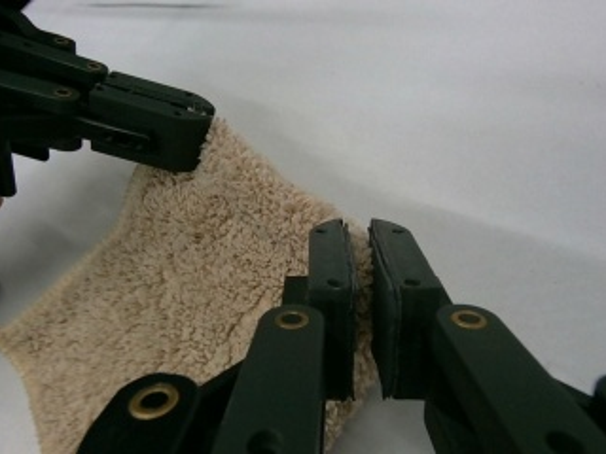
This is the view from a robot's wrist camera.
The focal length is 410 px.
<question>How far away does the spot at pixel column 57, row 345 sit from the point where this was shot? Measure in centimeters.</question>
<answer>Approximately 17.1 centimeters.</answer>
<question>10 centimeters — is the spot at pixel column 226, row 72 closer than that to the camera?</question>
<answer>no</answer>
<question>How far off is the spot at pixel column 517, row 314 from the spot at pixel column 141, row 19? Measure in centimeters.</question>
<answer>That's roughly 33.5 centimeters.</answer>
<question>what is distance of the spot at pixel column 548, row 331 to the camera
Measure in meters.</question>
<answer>Somewhere near 0.107 meters.</answer>
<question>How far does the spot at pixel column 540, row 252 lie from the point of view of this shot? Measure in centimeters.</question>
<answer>It's about 11.7 centimeters away.</answer>
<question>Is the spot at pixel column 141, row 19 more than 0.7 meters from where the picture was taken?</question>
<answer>no</answer>
